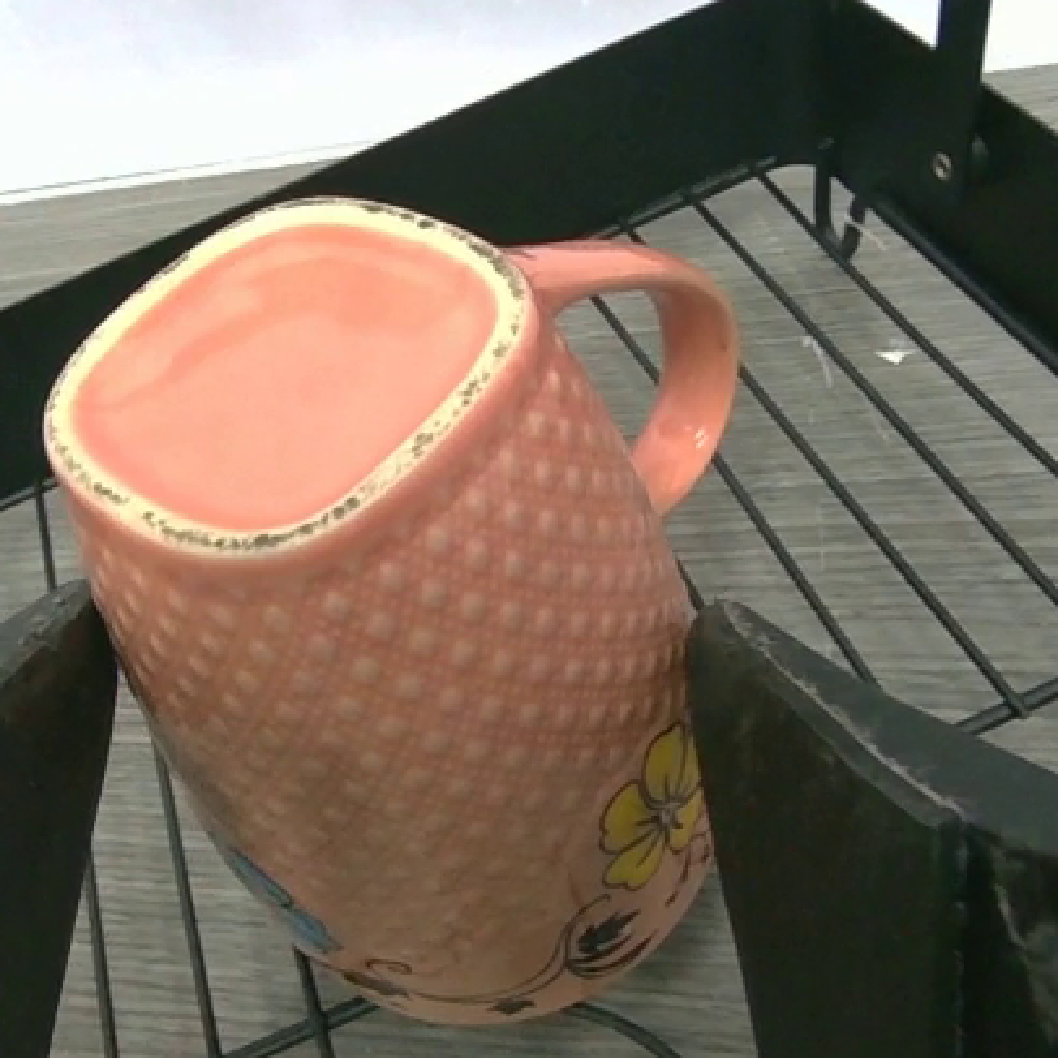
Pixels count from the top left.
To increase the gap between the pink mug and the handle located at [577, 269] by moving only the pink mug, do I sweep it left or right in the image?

Left.

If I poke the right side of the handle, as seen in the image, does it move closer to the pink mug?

Yes.

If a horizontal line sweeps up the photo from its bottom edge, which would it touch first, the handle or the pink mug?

The pink mug.

